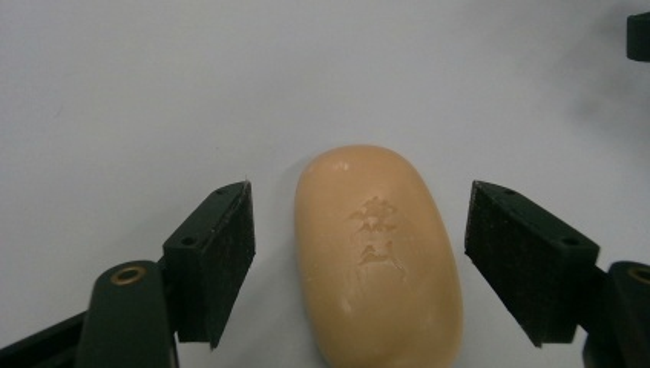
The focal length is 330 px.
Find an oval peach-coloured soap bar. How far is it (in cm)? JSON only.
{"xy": [379, 253], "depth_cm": 11.4}
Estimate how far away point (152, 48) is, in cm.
18.7
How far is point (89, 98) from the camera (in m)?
0.168
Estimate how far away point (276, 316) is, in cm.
12.6
